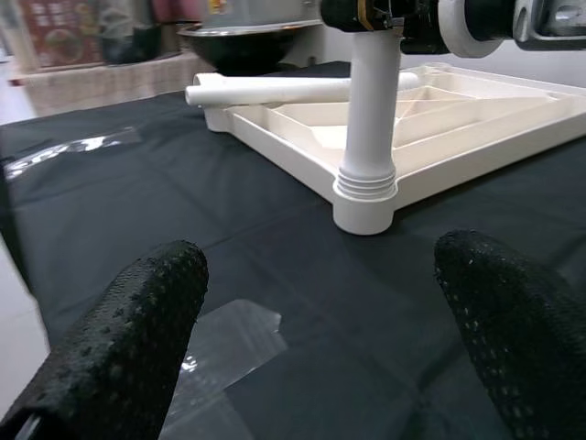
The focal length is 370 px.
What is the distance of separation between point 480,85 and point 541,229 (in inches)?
13.05

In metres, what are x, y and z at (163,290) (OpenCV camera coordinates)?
(-0.027, 0.014, 0.073)

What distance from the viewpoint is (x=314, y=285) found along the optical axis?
0.813ft

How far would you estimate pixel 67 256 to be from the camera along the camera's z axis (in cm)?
28.1

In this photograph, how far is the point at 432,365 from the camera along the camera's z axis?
0.192 metres

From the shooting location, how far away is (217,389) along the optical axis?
186mm

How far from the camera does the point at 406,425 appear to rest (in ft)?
0.545

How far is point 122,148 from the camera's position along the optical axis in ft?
1.496

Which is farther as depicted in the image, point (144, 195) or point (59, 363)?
point (144, 195)

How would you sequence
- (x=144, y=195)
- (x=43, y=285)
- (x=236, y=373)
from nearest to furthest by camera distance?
1. (x=236, y=373)
2. (x=43, y=285)
3. (x=144, y=195)

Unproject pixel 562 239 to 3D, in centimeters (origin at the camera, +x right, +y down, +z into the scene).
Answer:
(20.1, 1.4, 27.6)

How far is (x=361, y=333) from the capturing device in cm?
21.2

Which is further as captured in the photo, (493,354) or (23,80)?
(23,80)

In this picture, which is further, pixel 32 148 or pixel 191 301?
pixel 32 148

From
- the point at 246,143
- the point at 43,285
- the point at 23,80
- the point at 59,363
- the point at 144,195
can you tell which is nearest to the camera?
the point at 59,363

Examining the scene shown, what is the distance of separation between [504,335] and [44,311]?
0.858ft

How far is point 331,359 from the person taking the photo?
198 mm

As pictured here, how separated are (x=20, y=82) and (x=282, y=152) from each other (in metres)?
0.846

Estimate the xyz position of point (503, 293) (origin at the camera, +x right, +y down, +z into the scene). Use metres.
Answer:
(0.041, 0.014, 0.073)

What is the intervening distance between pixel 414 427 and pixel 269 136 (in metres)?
0.299

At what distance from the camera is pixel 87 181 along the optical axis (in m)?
0.382

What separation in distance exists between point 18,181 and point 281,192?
0.283m

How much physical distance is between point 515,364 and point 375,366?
0.441ft
